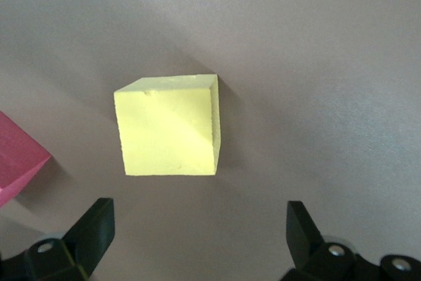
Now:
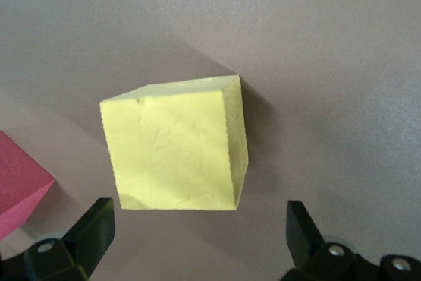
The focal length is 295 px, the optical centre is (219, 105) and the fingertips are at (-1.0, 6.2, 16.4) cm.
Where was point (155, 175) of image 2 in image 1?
[155, 150]
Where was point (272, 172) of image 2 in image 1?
[239, 149]
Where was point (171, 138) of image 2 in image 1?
[169, 122]
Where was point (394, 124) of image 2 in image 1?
[328, 116]
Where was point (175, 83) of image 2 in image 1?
[166, 78]
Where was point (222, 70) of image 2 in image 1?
[203, 69]
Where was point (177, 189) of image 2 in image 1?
[172, 160]
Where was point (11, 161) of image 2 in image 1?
[14, 138]
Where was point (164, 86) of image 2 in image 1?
[159, 81]
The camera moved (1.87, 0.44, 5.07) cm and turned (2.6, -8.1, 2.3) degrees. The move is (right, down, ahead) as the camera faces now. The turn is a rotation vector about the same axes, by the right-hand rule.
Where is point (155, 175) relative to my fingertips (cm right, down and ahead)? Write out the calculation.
Match in image 1: (155, 150)
Lens distortion: small
Without the rotation = (155, 150) rotated by (-2.6, 8.1, -2.3) degrees = (199, 164)
Disparity in x = 199 - 155 = 44 px
Pixels from centre = 199 - 219 = -20 px
Depth = (focal length × move right - pixels from centre × move ahead) / disparity = (295 × 1.87 - (-20) × 5.07) / 44 = (551.65 - (-101.4)) / 44 = 653.05 / 44 = 14.8 cm
Right of the camera = (x - centre x) × depth / focal length = (155 - 219) × 14.8 / 295 = -3.2 cm
Down from the camera = (y - centre y) × depth / focal length = (175 - 105) × 14.8 / 295 = 3.5 cm
Offset = (right, down, depth) - fingertips = (-3.2, 3.5, 14.8) - (-1.0, 6.2, 16.4) = (-2.2, -2.7, -1.6) cm
Between the fingers? no
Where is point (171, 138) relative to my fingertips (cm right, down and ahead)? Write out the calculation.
Match in image 1: (169, 122)
Lens distortion: small
Without the rotation = (169, 122) rotated by (-2.6, 8.1, -2.3) degrees = (212, 136)
Disparity in x = 212 - 171 = 41 px
Pixels from centre = 212 - 219 = -7 px
Depth = (focal length × move right - pixels from centre × move ahead) / disparity = (295 × 1.87 - (-7) × 5.07) / 41 = (551.65 - (-35.49)) / 41 = 587.14 / 41 = 14.3 cm
Right of the camera = (x - centre x) × depth / focal length = (171 - 219) × 14.3 / 295 = -2.3 cm
Down from the camera = (y - centre y) × depth / focal length = (138 - 105) × 14.3 / 295 = 1.6 cm
Offset = (right, down, depth) - fingertips = (-2.3, 1.6, 14.3) - (-1.0, 6.2, 16.4) = (-1.3, -4.6, -2.1) cm
Between the fingers? no
